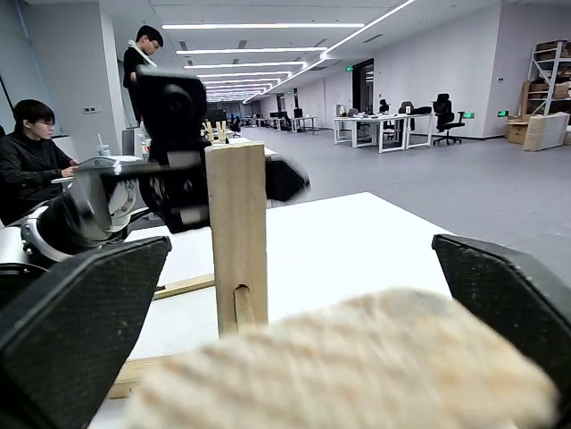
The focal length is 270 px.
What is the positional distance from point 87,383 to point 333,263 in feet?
1.511

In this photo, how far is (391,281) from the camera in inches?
17.01

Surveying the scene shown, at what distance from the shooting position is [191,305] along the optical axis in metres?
0.428

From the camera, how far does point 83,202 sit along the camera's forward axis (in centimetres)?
23.5

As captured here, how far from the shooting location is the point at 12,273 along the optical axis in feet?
0.802

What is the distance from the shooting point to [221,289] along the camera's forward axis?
0.182 metres

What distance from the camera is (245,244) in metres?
0.178

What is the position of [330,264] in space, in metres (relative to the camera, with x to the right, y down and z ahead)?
(0.065, 0.069, 0.497)

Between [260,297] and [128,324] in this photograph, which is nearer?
[128,324]

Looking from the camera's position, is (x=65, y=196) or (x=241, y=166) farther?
(x=65, y=196)

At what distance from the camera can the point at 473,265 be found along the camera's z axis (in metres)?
0.074

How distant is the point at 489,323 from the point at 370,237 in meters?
0.528

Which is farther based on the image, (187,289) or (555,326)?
(187,289)

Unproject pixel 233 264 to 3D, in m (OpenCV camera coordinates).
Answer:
(-0.041, 0.024, 0.180)

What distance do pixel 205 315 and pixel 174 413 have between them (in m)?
0.368

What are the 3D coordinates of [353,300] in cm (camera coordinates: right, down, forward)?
(1.8, 2.3, 8.3)

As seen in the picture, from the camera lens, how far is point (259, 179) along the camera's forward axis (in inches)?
6.69

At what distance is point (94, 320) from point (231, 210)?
0.115m

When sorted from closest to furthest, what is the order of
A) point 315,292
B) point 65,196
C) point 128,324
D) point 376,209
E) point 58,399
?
1. point 58,399
2. point 128,324
3. point 65,196
4. point 315,292
5. point 376,209

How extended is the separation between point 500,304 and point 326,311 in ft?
0.139

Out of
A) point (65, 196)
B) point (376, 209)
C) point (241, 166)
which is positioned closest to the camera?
point (241, 166)

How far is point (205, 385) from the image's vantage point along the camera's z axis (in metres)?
0.065

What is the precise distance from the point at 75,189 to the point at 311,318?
0.859 feet
